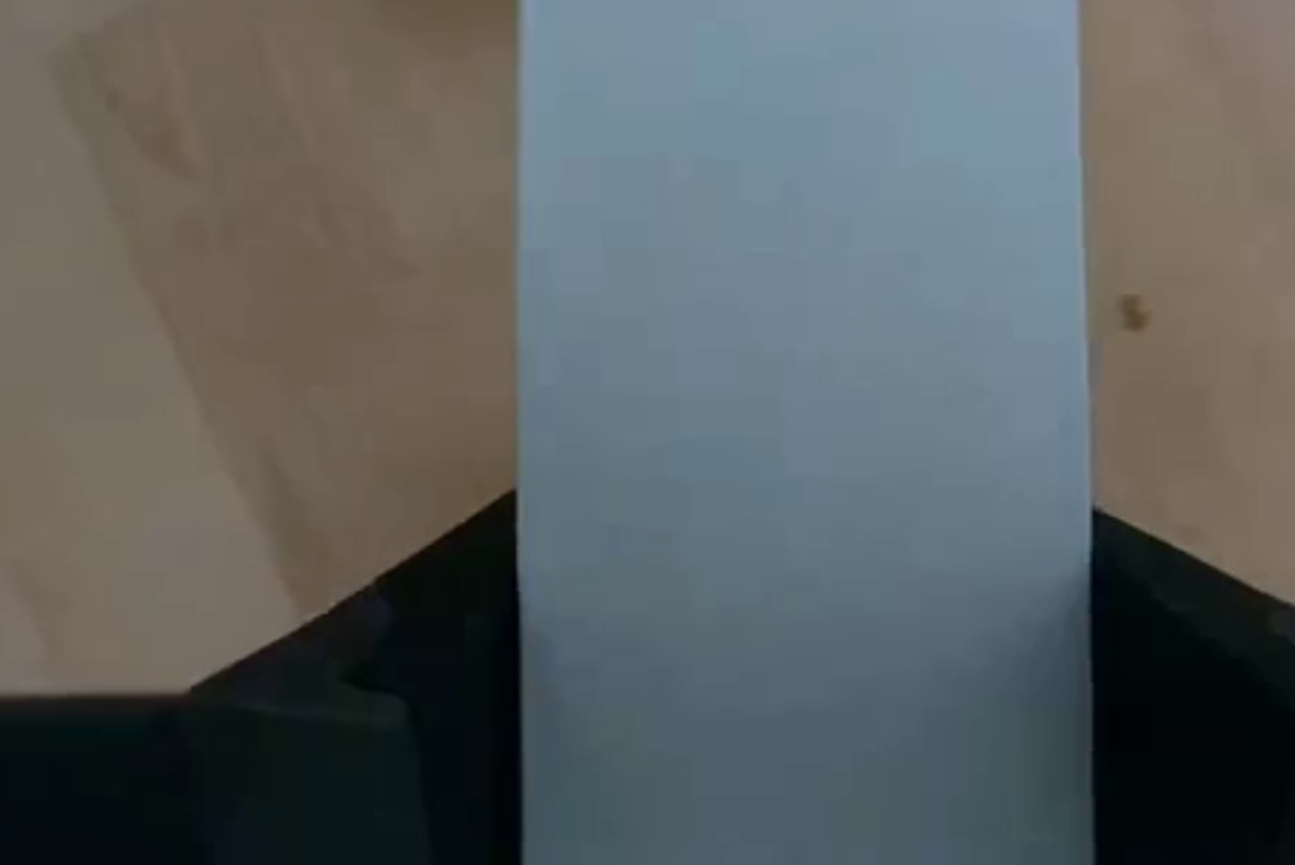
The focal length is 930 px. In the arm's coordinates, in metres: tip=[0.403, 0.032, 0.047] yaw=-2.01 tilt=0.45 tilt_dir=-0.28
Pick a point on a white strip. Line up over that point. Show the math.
White strip: pixel (802, 318)
Going straight down, the gripper lands at: (793, 512)
Error right in the image ≈ 0.000 m
Error up in the image ≈ 0.020 m
Image right, in the arm's axes = (cos(yaw), sin(yaw)) = (cos(-2.01), sin(-2.01)) = (-0.425, -0.905)
Image up, in the arm's axes = (-sin(yaw), cos(yaw)) = (0.905, -0.425)
Move = error right × image right + error up × image up = 0.000 × (-0.425, -0.905) + 0.020 × (0.905, -0.425) = (0.018, -0.009) m
New position = tip + move = (0.403, 0.032) + (0.018, -0.009) = (0.421, 0.023) m
Distance to move = √(0.018² + (-0.009)²) = 0.02012 m
Lined up before moving (within 0.02 m)? 0.02012 ≥ 0.02, so no
